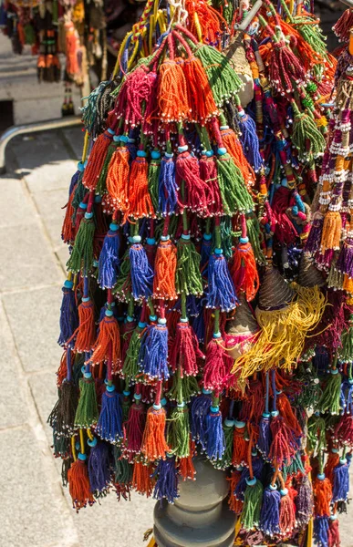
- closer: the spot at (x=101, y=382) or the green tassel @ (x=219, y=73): The green tassel @ (x=219, y=73)
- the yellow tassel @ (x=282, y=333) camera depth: 4.1 ft
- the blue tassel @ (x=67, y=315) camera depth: 4.3 ft
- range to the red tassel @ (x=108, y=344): 4.1 ft
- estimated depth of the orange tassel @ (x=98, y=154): 3.9 ft
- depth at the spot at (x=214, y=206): 3.8 ft
